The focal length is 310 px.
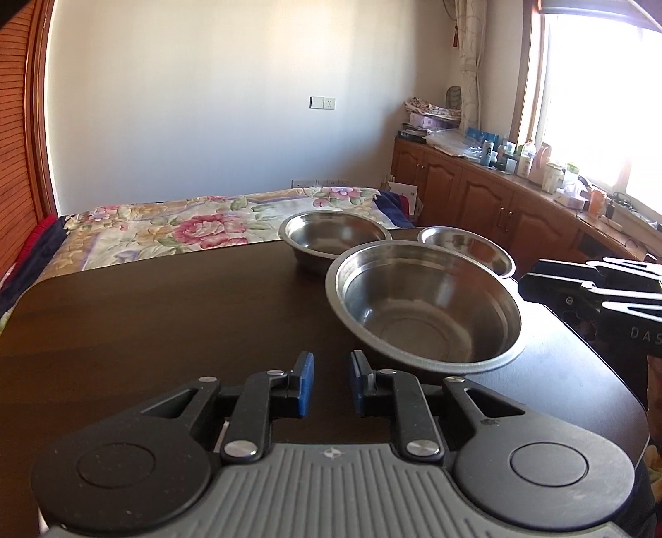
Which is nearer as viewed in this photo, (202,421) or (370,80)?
(202,421)

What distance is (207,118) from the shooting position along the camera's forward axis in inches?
62.50

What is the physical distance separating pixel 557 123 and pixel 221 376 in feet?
6.740

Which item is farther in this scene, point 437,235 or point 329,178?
point 329,178

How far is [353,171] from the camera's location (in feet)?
6.955

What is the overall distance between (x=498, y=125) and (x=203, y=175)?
6.341 ft

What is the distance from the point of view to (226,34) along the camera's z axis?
129.9 cm

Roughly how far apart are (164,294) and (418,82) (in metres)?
2.307

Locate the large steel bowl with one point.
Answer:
[426,306]

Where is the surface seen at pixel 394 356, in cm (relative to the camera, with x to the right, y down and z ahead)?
(3.6, 4.1, 18.0)

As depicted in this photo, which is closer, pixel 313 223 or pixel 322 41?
pixel 313 223

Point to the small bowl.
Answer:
[468,248]

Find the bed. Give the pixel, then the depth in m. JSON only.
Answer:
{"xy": [186, 224], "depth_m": 1.022}

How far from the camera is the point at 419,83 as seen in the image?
1.851m

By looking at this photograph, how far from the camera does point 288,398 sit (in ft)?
0.315

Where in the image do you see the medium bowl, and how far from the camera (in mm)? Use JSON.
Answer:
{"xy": [335, 238], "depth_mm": 394}

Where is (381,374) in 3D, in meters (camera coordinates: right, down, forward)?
(0.016, 0.030, 0.102)

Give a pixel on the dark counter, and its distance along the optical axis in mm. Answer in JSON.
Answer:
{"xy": [166, 315], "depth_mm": 269}

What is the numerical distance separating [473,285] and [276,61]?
6.354 ft

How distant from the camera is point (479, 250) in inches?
15.68

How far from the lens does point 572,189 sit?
1.011 meters

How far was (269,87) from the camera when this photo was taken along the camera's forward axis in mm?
1602
